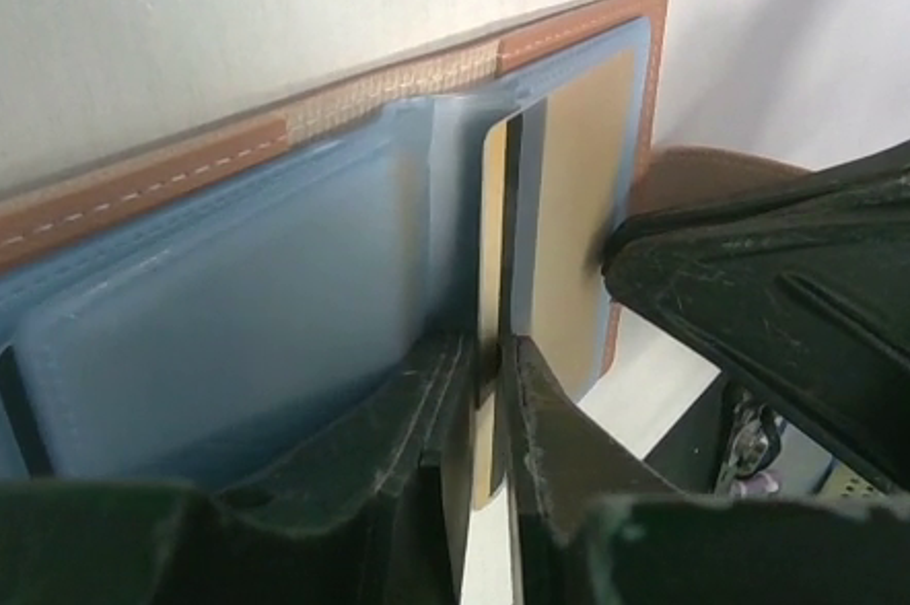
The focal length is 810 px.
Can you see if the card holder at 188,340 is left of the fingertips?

Yes.

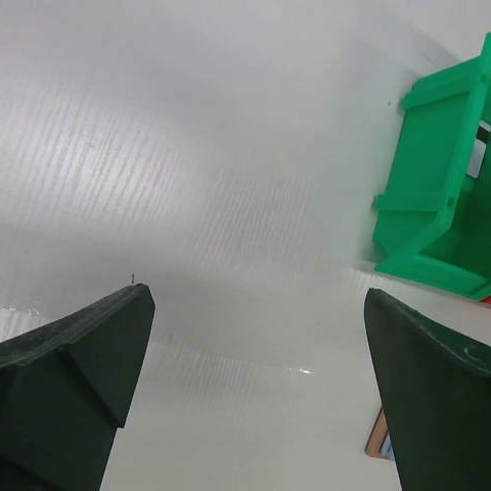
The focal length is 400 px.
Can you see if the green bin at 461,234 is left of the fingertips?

No.

